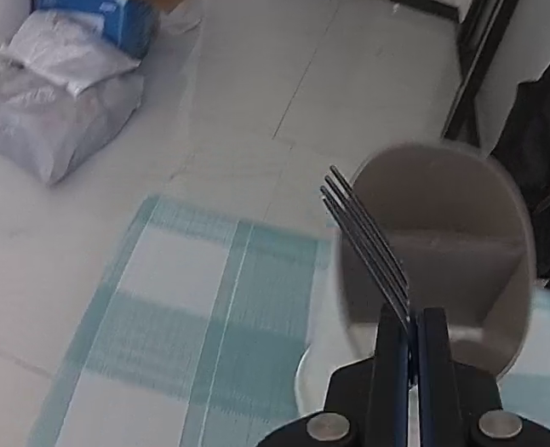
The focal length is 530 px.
1. Which lies at a shorter distance from the camera: the point at [432, 80] or the point at [224, 92]?
The point at [224, 92] sits closer.
2. Straight-line distance, the point at [151, 358] to the point at [131, 426]?
My estimate is 5.3 cm.
3. For this image, determine the depth of the point at [52, 200].
Approximately 100.2 cm.
4. I'm trying to tell which is farther from the camera, the point at [227, 346] or the point at [131, 426].
The point at [227, 346], by depth.
